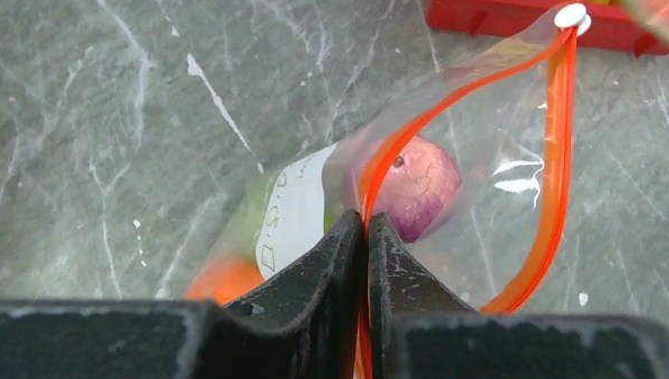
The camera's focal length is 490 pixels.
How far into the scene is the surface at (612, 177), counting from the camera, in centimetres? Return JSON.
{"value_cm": 43.0}
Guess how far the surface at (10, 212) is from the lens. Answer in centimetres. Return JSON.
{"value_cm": 38.3}
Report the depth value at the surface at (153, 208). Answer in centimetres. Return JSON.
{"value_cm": 39.2}
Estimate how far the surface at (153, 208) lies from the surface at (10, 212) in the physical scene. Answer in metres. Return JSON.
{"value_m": 0.099}
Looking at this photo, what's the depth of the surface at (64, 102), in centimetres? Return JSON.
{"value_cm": 40.3}
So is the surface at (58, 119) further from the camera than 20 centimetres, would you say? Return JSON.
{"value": true}
